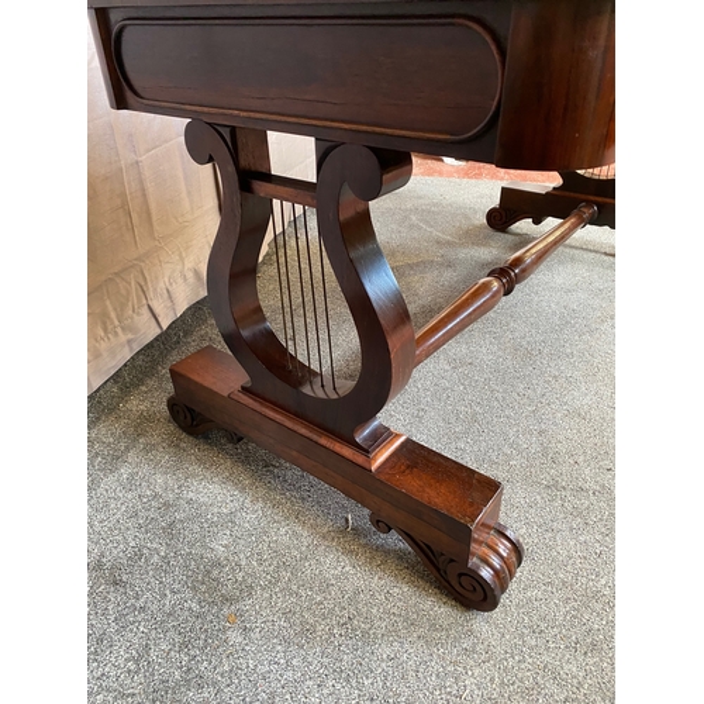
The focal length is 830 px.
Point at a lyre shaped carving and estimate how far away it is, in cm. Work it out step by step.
Pixel: (352, 279)
Opposite edges: (262, 133), (363, 451)
Size in pixels = √((363 − 262)² + (451 − 133)²) = 334 px
Physical size ≈ 37.6 cm
Distance from the camera = focal length × physical size / size in pixels = 830 × 37.6 / 334 = 93.4 cm
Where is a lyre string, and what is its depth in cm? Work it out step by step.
Pixel: (313, 296)
Opposite edges: (303, 206), (323, 387)
Size in pixels = √((323 − 303)² + (387 − 206)²) = 182 px
Physical size ≈ 22.9 cm
Distance from the camera = focal length × physical size / size in pixels = 830 × 22.9 / 182 = 104.4 cm
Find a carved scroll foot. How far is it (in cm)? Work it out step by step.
Pixel: (478, 569)
Opposite edges: (372, 524), (513, 577)
Size in pixels = √((513 − 372)² + (577 − 524)²) = 151 px
Physical size ≈ 17.0 cm
Distance from the camera = focal length × physical size / size in pixels = 830 × 17.0 / 151 = 93.4 cm
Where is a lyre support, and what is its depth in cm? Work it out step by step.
Pixel: (304, 387)
Opposite edges: (199, 121), (469, 607)
Size in pixels = √((469 − 199)² + (607 − 121)²) = 556 px
Physical size ≈ 64.2 cm
Distance from the camera = focal length × physical size / size in pixels = 830 × 64.2 / 556 = 95.8 cm
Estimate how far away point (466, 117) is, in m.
0.71
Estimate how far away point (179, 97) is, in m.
0.88
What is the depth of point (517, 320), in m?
1.50
